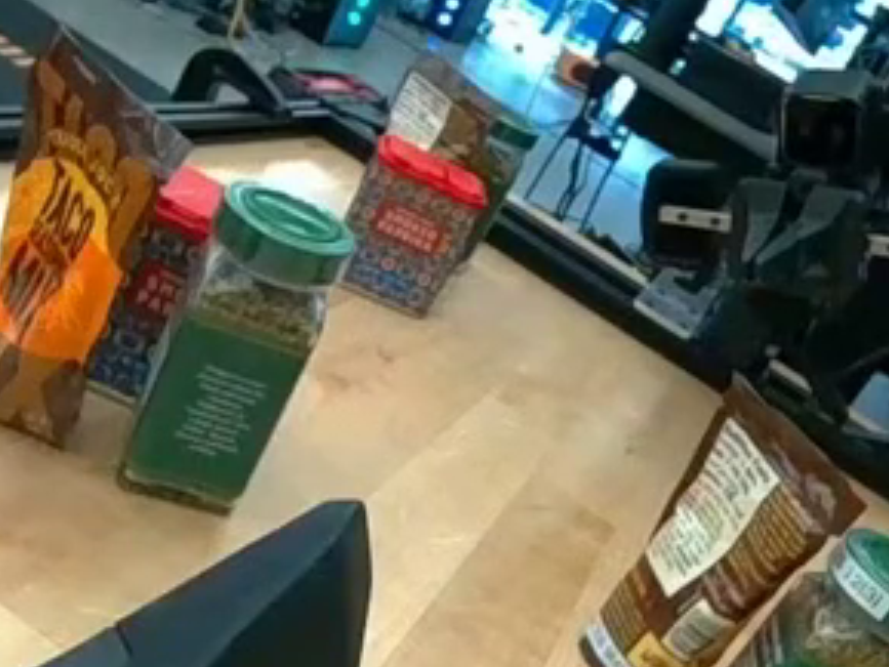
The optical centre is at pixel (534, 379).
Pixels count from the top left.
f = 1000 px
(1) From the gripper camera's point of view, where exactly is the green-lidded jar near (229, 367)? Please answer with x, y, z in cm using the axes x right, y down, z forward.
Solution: (-9.7, -0.4, 31.6)
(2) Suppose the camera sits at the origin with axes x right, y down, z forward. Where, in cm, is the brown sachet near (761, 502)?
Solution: (7.8, 4.2, 34.3)
